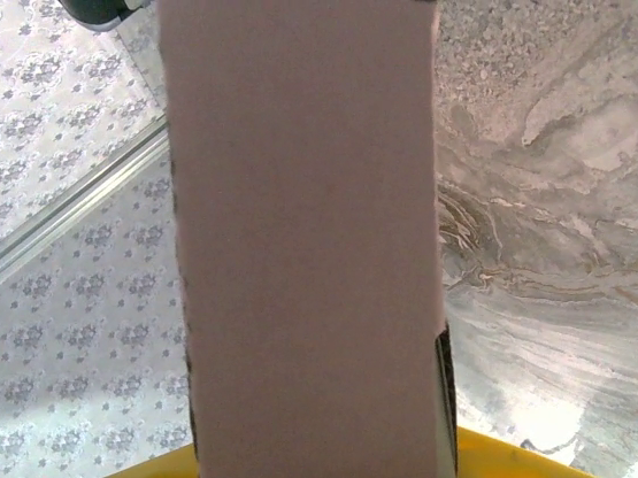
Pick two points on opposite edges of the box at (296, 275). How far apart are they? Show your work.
Real size ≈ 3.0 cm
Opposite edges: (182, 281), (439, 268)
Apparent size = sqrt((439 - 182)^2 + (281 - 268)^2) = 257 px
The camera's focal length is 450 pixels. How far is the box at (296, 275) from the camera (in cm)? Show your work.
Distance from the camera = focal length * real size / apparent size = 450 * 3.0 / 257 = 5.3 cm
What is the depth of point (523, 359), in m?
0.267
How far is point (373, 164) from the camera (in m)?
0.051
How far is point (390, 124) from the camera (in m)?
0.050
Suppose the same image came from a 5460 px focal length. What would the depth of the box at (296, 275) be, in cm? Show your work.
Distance from the camera = focal length * real size / apparent size = 5460 * 3.0 / 257 = 63.7 cm
